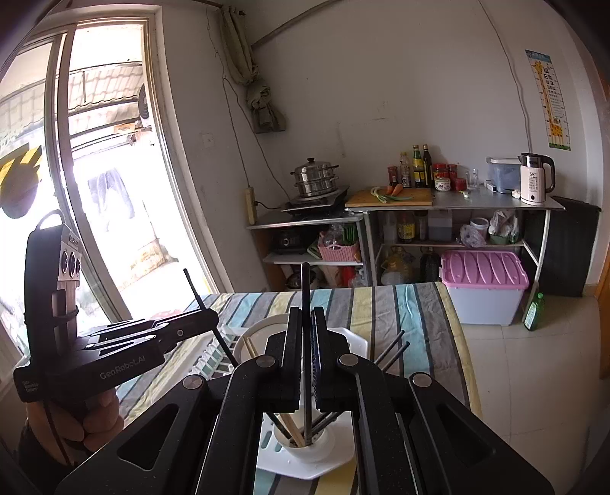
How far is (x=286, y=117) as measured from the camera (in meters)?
1.45

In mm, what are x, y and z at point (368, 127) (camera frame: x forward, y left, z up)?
(1277, -409, 802)

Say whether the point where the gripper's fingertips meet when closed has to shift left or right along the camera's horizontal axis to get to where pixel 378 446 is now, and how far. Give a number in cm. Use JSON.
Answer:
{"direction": "right", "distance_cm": 1.7}

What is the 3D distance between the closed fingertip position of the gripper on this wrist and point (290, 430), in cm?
19.5

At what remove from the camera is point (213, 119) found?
1.14 metres

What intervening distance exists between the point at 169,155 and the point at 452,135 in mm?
1605

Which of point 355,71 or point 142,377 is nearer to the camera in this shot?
point 142,377

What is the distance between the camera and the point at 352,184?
58.73 inches

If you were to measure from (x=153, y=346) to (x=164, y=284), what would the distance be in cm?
316.7

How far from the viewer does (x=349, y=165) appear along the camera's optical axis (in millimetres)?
1445

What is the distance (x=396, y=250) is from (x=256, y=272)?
3.033 feet

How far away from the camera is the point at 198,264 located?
1.33 metres

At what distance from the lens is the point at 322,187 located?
1.29 m

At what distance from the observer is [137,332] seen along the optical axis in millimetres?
154

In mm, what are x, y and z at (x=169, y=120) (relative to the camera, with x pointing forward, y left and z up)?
(961, 722, 730)

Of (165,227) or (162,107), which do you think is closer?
(162,107)

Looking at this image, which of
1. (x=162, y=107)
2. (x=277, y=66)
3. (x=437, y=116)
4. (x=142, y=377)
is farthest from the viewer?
(x=277, y=66)

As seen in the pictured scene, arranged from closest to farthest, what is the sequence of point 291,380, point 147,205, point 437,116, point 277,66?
point 291,380, point 437,116, point 277,66, point 147,205

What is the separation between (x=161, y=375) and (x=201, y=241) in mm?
943

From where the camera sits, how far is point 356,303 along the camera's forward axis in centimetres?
51.3

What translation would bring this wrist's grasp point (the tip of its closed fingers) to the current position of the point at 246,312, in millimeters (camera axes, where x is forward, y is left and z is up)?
(452, 147, -111)

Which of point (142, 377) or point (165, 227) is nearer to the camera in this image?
point (142, 377)

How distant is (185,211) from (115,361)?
124.1 centimetres

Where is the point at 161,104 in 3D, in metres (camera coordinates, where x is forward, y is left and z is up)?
(0.906, 0.776, 0.826)

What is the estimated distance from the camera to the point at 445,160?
1136 millimetres

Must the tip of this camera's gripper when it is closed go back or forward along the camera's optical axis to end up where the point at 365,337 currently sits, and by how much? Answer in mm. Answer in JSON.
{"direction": "forward", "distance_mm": 288}

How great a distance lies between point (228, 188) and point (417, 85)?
1312mm
